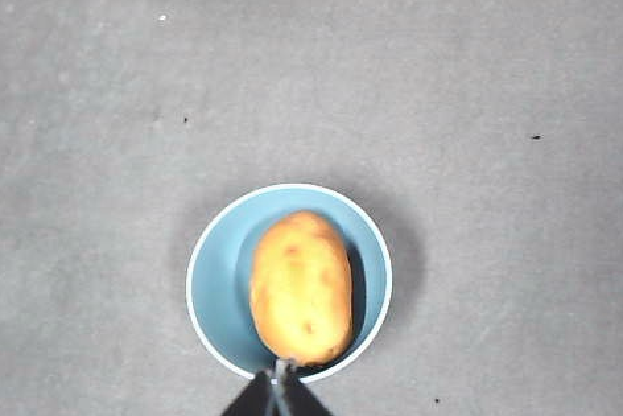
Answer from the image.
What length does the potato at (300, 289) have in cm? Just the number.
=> 9.0
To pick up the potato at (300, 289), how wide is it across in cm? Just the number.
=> 5.9
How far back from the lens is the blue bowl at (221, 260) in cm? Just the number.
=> 37.3
